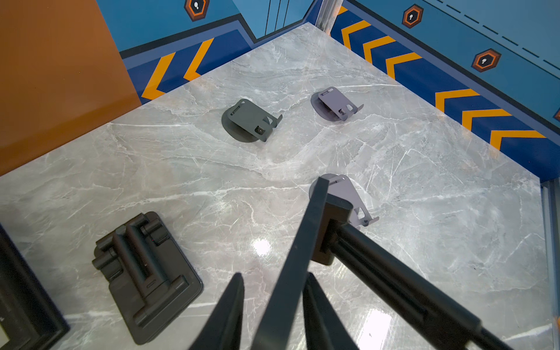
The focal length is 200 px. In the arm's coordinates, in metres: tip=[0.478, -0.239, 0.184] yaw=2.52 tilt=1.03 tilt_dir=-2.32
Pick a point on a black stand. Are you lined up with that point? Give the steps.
Black stand: pixel (327, 237)
Where the gripper would land if lowered straight down: (273, 283)
Offset right in the picture ≈ 0.047 m
Offset up in the picture ≈ 0.030 m
Picture right, in the arm's axes = (cos(yaw), sin(yaw)) = (cos(2.52), sin(2.52)) = (-0.813, 0.582)
Picture up, in the arm's axes = (-sin(yaw), cos(yaw)) = (-0.582, -0.813)
Move = offset right * picture right + offset up * picture up = 0.047 * (-0.813, 0.582) + 0.030 * (-0.582, -0.813) = (-0.056, 0.003) m
New position = tip + move = (0.478, -0.239) + (-0.056, 0.003) = (0.422, -0.236) m
Length of the move = sqrt((-0.056)^2 + 0.003^2) = 0.056 m
Lined up (within 0.02 m)? 0.056 >= 0.02, so no
